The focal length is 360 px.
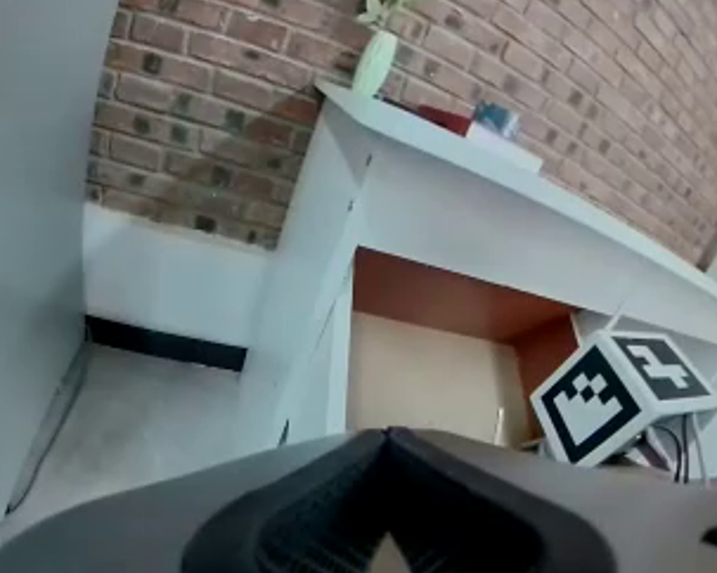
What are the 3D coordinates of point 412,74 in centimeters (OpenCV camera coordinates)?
(10.6, -43.5, 65.6)

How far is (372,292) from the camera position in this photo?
0.375 meters

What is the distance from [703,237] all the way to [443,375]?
5.364 feet

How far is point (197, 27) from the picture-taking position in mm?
539

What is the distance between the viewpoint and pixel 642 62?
701mm

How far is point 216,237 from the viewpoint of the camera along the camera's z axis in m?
0.771

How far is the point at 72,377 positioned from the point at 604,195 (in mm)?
1486

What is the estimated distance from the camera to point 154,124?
24.36 inches

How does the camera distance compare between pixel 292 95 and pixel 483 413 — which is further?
pixel 292 95

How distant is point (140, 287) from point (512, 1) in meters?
1.038

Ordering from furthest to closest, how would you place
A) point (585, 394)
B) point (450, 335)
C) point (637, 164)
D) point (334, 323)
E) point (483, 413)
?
point (637, 164) > point (450, 335) > point (483, 413) > point (334, 323) > point (585, 394)

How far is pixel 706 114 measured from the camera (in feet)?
2.698

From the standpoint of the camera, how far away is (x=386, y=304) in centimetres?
38.9

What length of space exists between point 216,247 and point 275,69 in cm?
38.5

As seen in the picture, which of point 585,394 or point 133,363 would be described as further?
point 133,363

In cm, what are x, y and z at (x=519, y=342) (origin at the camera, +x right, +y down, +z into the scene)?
(21.3, 7.6, 44.4)

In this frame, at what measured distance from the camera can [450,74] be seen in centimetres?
66.7

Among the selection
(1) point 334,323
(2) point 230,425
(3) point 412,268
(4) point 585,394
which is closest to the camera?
(4) point 585,394

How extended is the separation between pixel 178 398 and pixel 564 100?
119.0cm

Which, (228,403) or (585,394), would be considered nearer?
(585,394)

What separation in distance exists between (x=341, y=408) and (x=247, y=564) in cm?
16.7

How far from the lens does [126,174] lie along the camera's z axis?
2.157 ft

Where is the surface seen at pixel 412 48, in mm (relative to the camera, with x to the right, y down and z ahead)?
(103, -479, 626)
